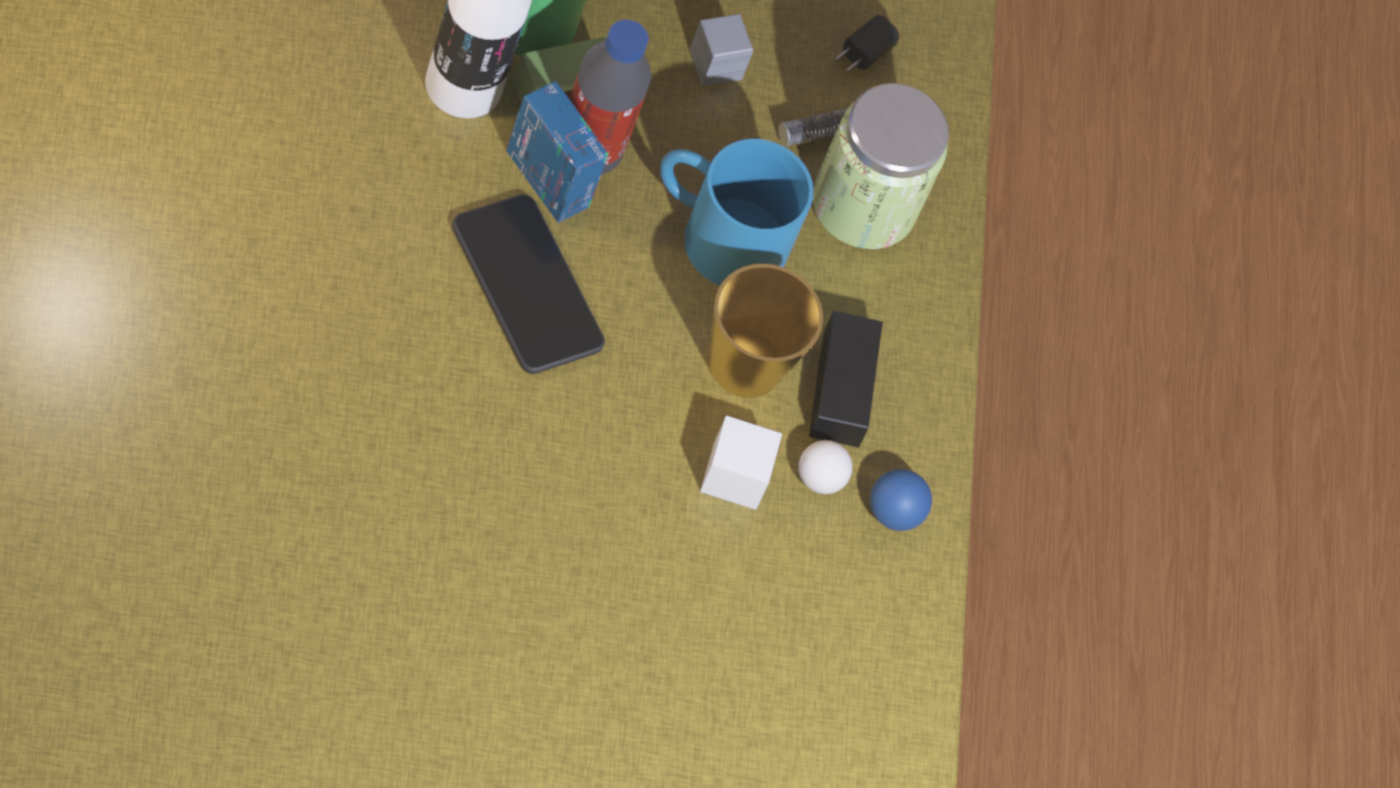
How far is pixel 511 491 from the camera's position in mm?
3672

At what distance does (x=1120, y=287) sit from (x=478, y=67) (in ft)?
3.852

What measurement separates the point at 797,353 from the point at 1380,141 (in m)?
1.383

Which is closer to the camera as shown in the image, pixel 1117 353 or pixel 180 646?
pixel 180 646

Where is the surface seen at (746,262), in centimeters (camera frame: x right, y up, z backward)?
(3.5, 9.9, -375.4)

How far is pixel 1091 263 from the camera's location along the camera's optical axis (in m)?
4.773

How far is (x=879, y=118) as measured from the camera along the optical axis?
3744mm

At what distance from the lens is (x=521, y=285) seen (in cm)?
374.6

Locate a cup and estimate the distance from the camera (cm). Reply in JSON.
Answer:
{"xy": [761, 328], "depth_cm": 376.5}

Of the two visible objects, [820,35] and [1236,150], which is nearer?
[820,35]

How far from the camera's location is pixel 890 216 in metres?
3.783

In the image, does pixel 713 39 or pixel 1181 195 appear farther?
pixel 1181 195

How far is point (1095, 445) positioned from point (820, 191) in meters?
0.933

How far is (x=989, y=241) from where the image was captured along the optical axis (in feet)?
15.620

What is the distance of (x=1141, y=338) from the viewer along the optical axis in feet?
15.565

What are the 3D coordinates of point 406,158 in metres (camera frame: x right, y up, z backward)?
(-0.223, 0.179, -3.787)

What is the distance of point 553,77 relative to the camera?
3797 millimetres

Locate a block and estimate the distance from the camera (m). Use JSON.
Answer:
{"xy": [721, 50], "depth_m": 3.834}

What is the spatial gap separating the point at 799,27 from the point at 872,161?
8.84 inches
